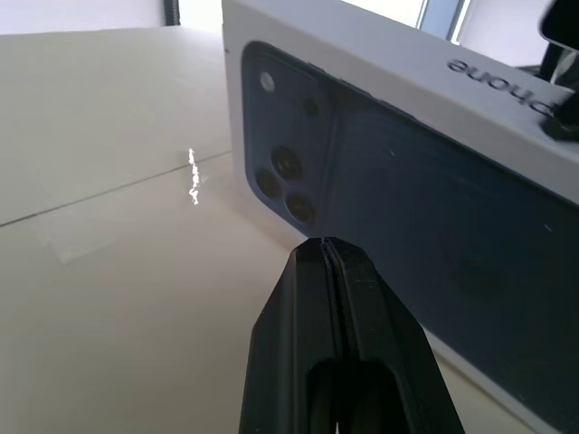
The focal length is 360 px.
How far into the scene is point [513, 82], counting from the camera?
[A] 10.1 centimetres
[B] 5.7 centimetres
[A] 10.1 centimetres
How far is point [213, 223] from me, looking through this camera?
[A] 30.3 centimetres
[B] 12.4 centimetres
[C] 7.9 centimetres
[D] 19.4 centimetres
[D] 19.4 centimetres
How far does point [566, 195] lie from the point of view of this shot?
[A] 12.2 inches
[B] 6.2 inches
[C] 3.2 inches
[C] 3.2 inches
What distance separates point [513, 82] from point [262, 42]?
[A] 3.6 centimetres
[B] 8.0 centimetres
[B] 8.0 centimetres
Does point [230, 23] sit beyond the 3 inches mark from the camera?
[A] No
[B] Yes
[B] Yes
